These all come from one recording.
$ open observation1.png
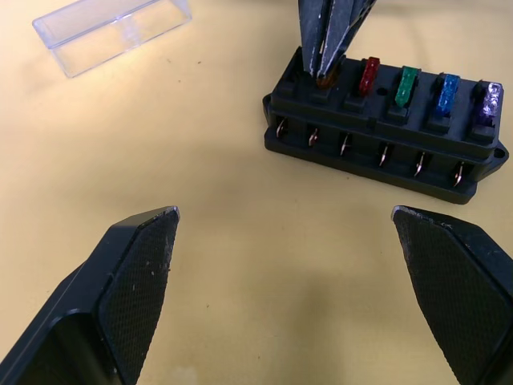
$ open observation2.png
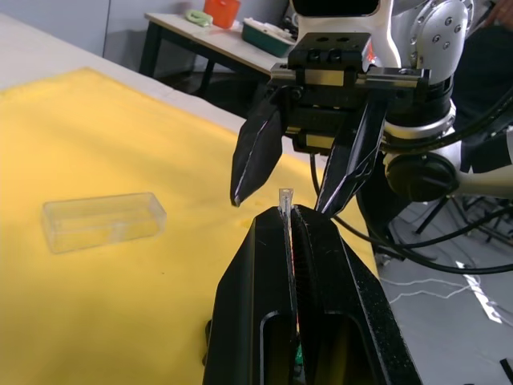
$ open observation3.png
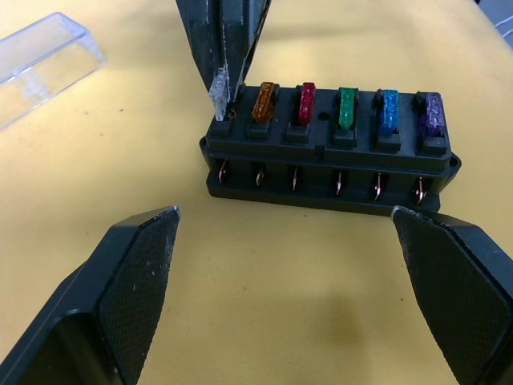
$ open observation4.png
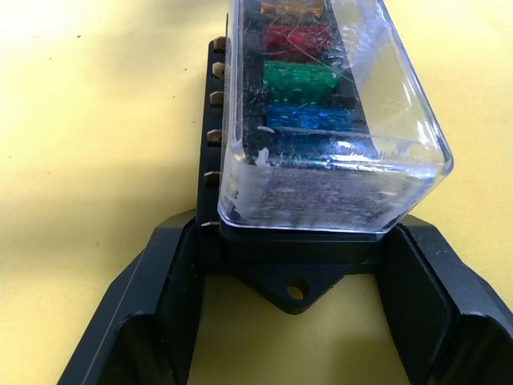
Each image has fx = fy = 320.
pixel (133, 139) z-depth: 12.0 cm
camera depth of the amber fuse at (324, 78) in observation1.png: 13.1 cm
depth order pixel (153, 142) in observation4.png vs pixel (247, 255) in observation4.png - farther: pixel (153, 142) in observation4.png
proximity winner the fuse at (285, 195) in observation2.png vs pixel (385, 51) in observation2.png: the fuse at (285, 195) in observation2.png
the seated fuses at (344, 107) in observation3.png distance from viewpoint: 12.4 cm
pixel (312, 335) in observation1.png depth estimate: 11.3 cm
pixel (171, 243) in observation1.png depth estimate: 9.5 cm
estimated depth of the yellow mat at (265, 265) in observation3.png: 12.4 cm
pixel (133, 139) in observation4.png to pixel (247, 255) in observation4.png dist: 7.2 cm
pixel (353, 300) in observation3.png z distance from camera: 11.3 cm
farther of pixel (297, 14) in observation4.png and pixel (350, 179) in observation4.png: pixel (297, 14) in observation4.png
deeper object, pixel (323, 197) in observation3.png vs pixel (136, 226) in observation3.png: pixel (323, 197) in observation3.png
